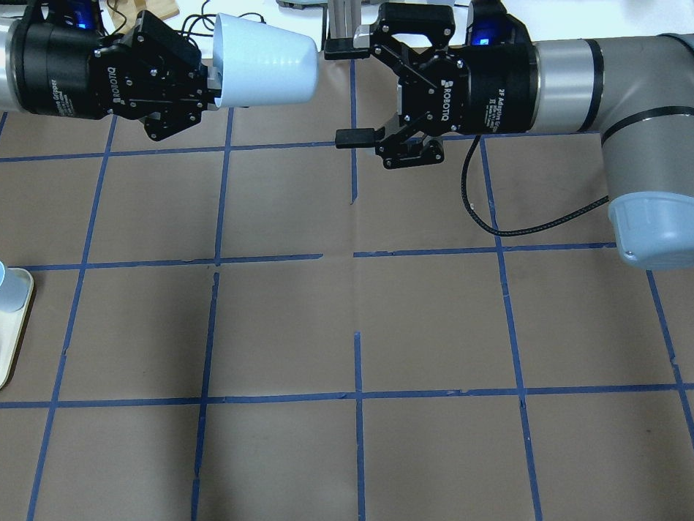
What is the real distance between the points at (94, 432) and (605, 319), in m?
0.82
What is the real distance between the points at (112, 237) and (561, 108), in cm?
78.8
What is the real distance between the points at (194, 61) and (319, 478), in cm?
57.9
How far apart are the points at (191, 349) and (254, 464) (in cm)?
20.9
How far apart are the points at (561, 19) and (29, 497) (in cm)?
139.8
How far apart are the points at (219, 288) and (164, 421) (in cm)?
22.7
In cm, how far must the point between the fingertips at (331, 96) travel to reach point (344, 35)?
5.8
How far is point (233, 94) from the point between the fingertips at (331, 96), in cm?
8.8
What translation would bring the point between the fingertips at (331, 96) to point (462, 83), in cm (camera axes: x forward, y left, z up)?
-4.4, -10.8, -0.3
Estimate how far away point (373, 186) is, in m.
0.94
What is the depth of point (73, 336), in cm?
85.2
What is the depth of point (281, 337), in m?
0.83
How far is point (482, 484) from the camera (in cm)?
72.2
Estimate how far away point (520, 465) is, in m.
0.73
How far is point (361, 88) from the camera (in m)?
1.03
